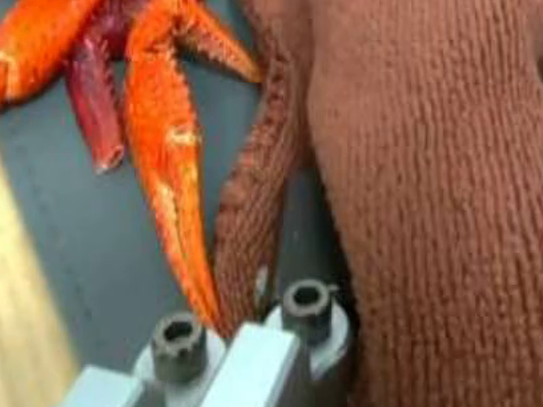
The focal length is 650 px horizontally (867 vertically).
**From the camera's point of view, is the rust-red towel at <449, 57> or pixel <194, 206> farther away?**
pixel <194, 206>

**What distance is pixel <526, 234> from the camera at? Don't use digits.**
eight centimetres

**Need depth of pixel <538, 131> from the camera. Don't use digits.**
nine centimetres

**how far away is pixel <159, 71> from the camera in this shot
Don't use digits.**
thirteen centimetres

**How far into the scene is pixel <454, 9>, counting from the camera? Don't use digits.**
nine centimetres

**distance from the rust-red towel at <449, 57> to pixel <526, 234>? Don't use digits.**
two centimetres

